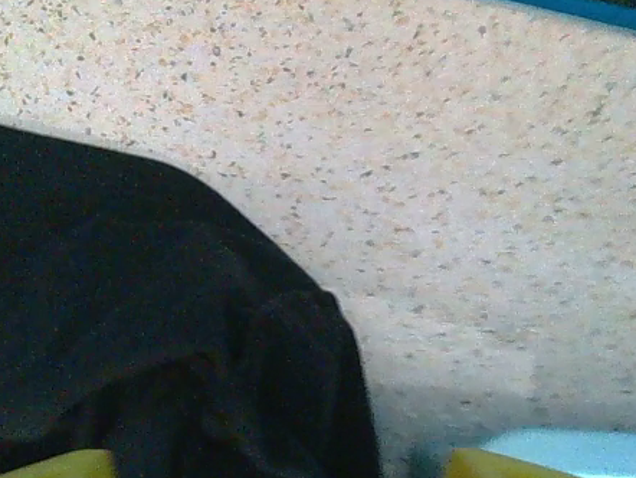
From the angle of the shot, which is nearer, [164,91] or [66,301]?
[66,301]

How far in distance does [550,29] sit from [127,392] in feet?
0.726

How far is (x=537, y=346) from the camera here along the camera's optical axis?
21.8cm

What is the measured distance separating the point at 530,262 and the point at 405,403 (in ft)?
0.240

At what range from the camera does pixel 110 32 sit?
0.232 m

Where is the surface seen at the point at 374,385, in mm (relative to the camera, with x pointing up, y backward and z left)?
(-55, -210, -21)

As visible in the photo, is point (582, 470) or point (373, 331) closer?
point (582, 470)

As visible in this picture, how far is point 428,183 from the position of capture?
22.8cm

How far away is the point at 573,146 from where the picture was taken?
0.236m

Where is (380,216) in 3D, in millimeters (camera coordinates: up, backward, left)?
(8, -224, -24)

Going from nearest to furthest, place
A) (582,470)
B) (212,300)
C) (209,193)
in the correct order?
(582,470)
(212,300)
(209,193)

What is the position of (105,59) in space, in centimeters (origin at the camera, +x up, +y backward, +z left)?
(7.4, -22.9, 8.8)

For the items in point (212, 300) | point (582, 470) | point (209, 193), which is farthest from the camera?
point (209, 193)

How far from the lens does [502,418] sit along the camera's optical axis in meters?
0.212

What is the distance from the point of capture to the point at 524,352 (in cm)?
21.7

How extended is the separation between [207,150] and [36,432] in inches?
4.80

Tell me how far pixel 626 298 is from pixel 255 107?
0.534 ft

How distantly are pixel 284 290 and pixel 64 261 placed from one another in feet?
0.282

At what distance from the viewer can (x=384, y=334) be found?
21.5 centimetres

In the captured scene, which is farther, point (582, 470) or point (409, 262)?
point (409, 262)

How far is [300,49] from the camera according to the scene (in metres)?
0.236

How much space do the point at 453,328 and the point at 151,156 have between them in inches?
5.34

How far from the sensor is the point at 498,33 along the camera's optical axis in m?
0.244
